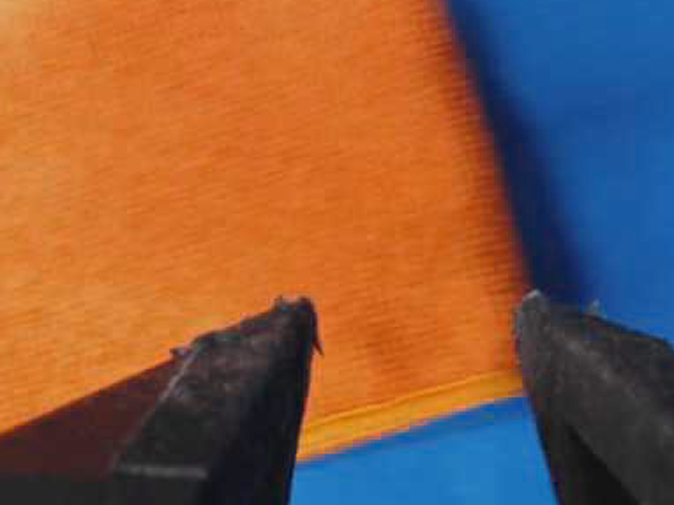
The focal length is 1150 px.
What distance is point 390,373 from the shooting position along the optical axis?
0.744 feet

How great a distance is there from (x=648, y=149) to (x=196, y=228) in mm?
92

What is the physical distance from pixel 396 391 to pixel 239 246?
0.142 ft

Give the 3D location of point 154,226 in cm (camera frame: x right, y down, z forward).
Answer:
(-3.8, -0.5, 23.7)

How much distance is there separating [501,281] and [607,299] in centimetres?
2.1

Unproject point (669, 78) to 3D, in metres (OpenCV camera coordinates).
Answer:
(0.066, -0.034, 0.227)

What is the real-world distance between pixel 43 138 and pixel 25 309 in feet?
0.119

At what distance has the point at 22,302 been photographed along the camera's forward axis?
0.791ft

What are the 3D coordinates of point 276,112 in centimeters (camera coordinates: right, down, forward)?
(-1.2, -2.9, 23.4)

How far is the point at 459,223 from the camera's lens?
226 millimetres

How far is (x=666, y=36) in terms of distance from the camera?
0.228 meters

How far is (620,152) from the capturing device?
8.95 inches

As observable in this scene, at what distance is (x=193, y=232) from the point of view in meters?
0.235

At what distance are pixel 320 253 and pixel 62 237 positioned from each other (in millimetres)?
55

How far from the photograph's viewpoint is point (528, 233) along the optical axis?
230 millimetres

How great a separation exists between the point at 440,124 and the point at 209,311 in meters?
0.060

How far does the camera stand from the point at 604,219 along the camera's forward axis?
0.744ft

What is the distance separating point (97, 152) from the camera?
0.240m
